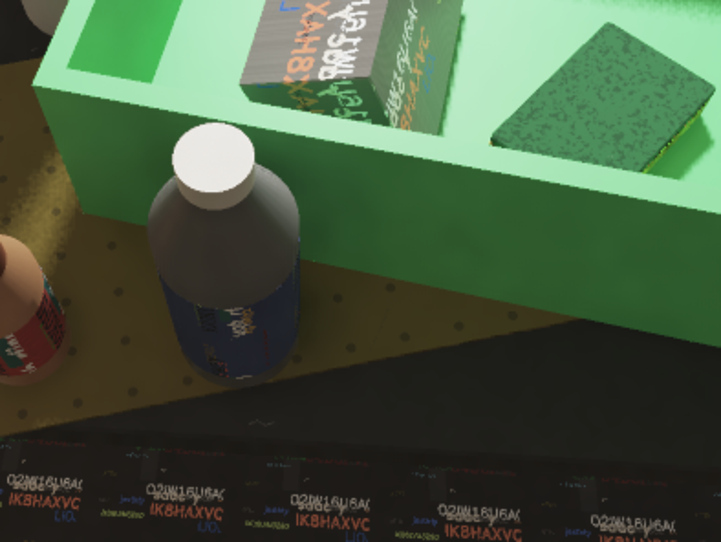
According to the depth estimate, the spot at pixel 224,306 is 39.5 centimetres from the camera.
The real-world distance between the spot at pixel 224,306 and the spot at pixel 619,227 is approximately 17.1 centimetres.
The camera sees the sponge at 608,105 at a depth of 54.0 centimetres.
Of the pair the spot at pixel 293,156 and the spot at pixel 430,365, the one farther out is the spot at pixel 430,365.
